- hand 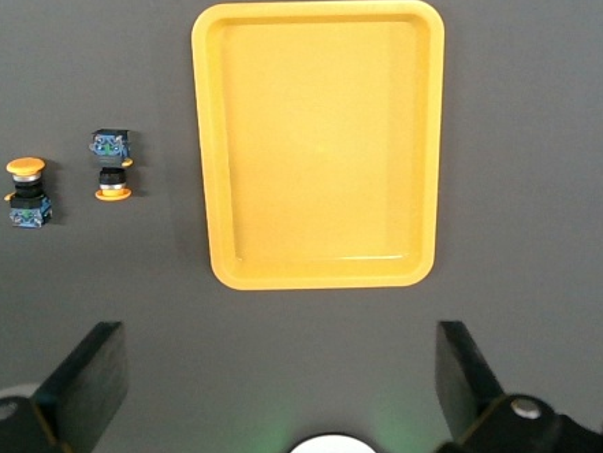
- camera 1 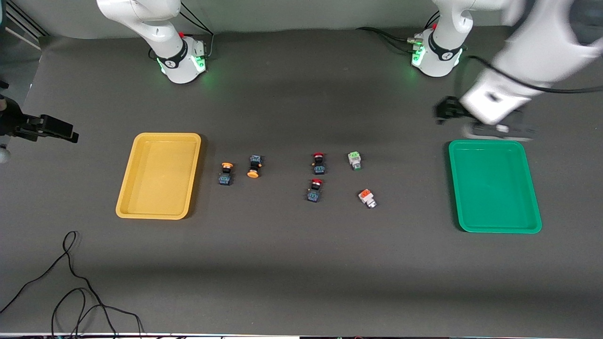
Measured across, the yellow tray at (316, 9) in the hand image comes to 10 inches.
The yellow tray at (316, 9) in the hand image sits 21 inches from the camera.
